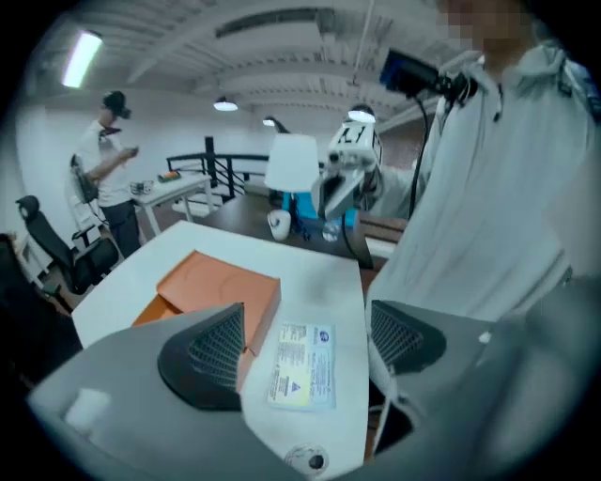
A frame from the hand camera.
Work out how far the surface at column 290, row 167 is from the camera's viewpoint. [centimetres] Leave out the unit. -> 45.9
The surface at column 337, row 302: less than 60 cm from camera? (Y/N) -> Y
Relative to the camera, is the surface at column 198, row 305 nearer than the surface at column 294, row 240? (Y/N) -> Y
